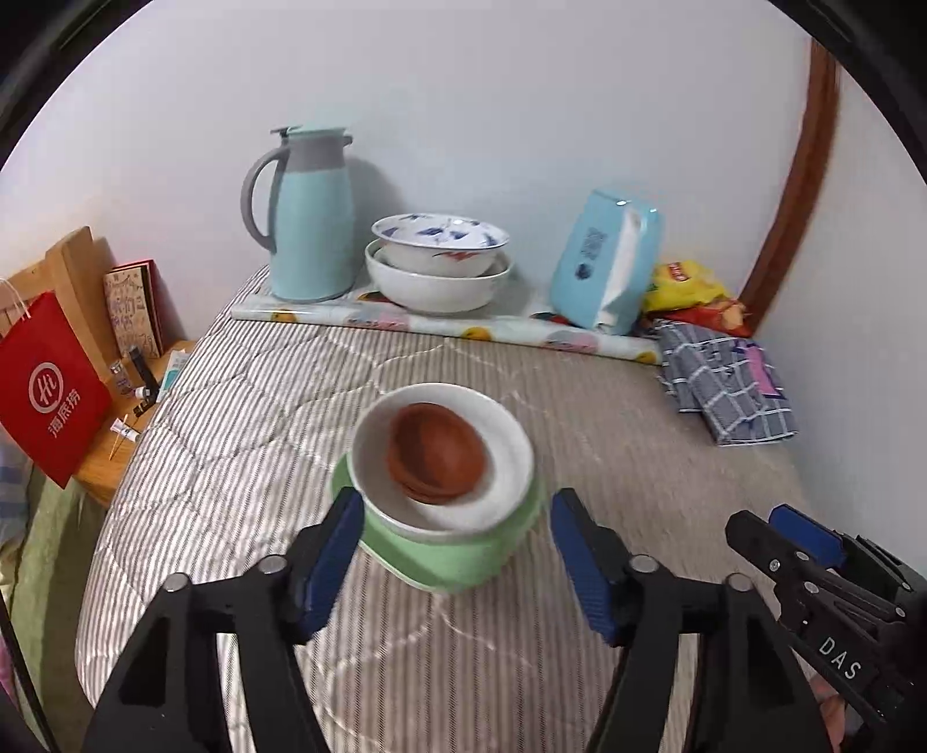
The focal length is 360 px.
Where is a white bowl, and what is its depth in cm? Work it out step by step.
Position in the image: (510, 464)
Edge pixels: (349, 462), (533, 462)
Apparent span = 533 − 349 = 184 px
Real span ≈ 12.3 cm
Depth = focal length × real span ÷ apparent span = 360 × 12.3 ÷ 184 = 24.1 cm
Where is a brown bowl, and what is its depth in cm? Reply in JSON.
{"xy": [437, 449], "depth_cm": 25.5}
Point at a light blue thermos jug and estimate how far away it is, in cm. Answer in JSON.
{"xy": [307, 215], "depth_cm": 36.7}
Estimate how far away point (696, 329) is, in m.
0.434
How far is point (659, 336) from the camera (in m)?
0.442
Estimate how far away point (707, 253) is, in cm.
53.5
